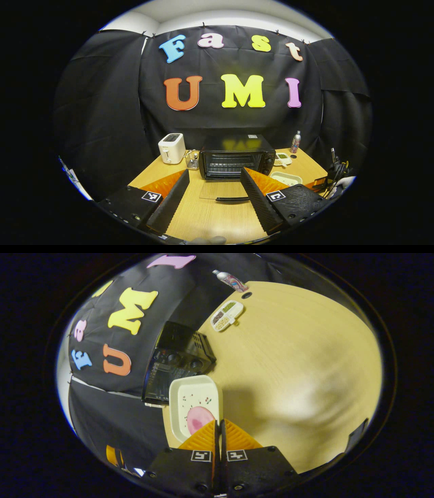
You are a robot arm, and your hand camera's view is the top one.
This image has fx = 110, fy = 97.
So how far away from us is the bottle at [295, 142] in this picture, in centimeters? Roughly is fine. It's 60 cm away.
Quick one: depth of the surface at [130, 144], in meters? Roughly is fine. I'd say 0.63 m.
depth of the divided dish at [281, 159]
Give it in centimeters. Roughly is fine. The depth is 55 cm.
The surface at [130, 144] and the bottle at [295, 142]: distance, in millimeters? ~1221 mm
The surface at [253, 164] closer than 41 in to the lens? yes
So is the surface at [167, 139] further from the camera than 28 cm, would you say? yes
